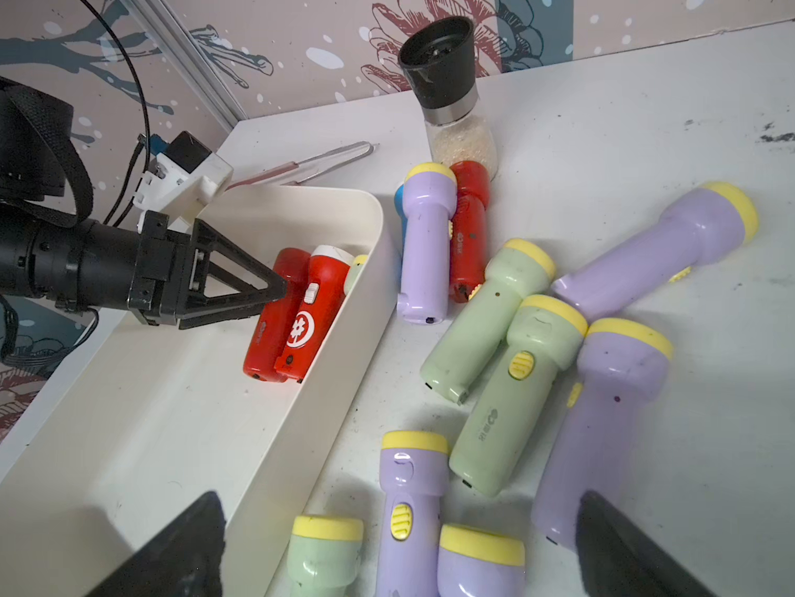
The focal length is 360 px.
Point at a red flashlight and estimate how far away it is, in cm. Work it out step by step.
Position in the image: (330, 261)
Edges: (295, 379), (336, 247)
Span in the image = √((336 - 295)² + (379 - 247)²) = 138 px
Actual span ≈ 11.5 cm
Distance from the camera = focal length × actual span / span in the image = 360 × 11.5 / 138 = 30.0 cm
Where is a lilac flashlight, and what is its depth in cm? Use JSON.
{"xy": [415, 452], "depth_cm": 21.5}
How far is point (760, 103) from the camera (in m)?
0.29
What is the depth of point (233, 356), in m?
0.38
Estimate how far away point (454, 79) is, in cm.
28.3
